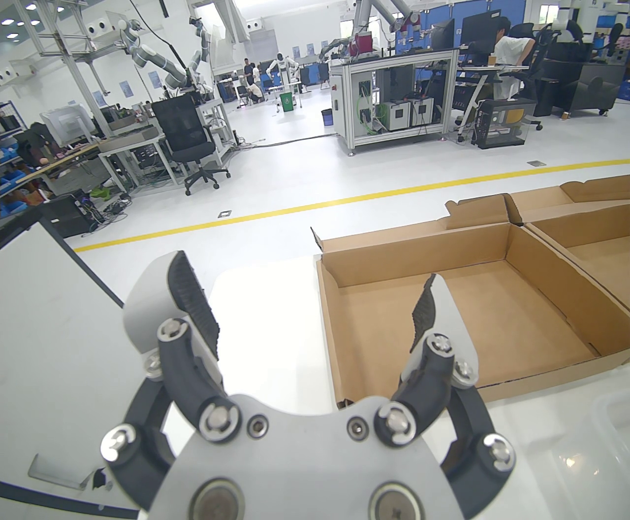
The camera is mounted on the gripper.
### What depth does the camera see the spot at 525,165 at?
roughly 210.0 cm

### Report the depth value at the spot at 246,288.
roughly 45.2 cm

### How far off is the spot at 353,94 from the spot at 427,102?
roughly 87.7 cm

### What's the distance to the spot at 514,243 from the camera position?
roughly 36.0 cm

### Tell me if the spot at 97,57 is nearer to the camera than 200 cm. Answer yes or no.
no

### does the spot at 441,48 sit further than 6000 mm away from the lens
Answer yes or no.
no

